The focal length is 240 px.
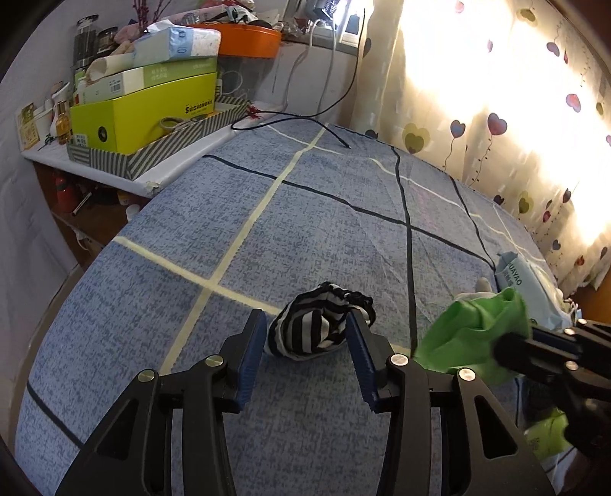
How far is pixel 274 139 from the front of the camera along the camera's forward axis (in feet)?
1.11

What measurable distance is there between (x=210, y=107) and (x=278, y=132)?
188 mm

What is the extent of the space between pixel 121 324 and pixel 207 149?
0.907 feet

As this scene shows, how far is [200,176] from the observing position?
0.773 feet

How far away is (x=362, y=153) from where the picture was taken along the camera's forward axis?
39.3cm

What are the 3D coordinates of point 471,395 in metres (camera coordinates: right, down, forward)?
(0.054, 0.045, 0.051)

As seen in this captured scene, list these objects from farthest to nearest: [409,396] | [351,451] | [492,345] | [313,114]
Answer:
1. [313,114]
2. [351,451]
3. [492,345]
4. [409,396]

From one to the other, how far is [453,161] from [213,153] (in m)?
0.55

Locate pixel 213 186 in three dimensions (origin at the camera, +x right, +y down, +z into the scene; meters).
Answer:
(-0.097, -0.075, 0.232)

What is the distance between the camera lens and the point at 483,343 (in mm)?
82

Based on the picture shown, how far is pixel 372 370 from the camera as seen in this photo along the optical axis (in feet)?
0.23

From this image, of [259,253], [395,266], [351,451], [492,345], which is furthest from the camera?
[395,266]

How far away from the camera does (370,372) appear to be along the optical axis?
2.83 inches

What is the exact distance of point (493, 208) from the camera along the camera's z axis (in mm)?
454

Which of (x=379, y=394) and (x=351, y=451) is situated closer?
(x=379, y=394)

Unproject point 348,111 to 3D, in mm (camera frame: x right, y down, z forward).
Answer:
(106, -342, 472)

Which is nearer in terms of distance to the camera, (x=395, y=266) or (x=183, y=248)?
(x=183, y=248)

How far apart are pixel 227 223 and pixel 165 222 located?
58 millimetres

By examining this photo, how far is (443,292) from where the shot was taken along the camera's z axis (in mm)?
210

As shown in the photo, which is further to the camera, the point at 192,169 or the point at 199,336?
the point at 192,169

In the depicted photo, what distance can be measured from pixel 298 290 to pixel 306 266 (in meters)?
0.03

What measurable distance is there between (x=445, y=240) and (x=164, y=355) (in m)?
0.32

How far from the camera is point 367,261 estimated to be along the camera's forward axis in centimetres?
21.1
